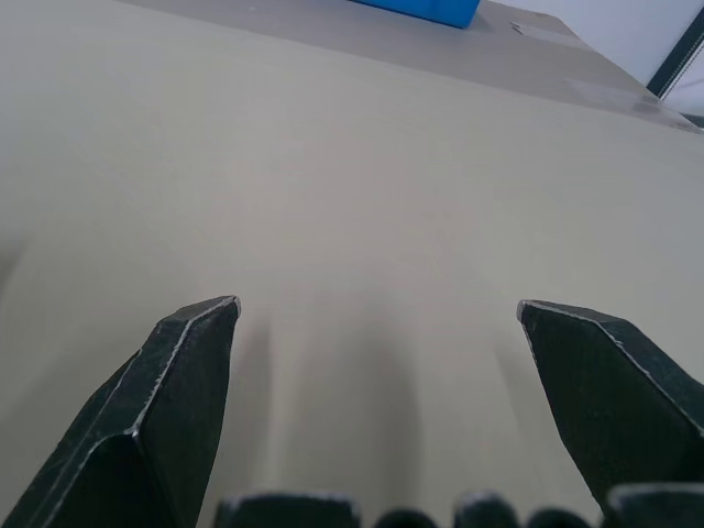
Question: Could you figure out which of the point at x=536, y=96 and the point at x=128, y=400 is farther away? Answer in a sentence.
Answer: Out of the point at x=536, y=96 and the point at x=128, y=400, the one further from the camera is the point at x=536, y=96.

Question: Would you say the point at x=466, y=428 sits under 5cm away from the camera? (yes/no)
Answer: no

Question: At what distance from the camera does the point at x=311, y=449 appear? Answer in a sentence.
Answer: The point at x=311, y=449 sits 10.5cm from the camera.

Question: As seen in the photo, which lies farther from the camera: the point at x=61, y=375 or the point at x=133, y=376? Answer in a sentence.
Answer: Of the point at x=61, y=375 and the point at x=133, y=376, the more remote from the camera is the point at x=61, y=375.

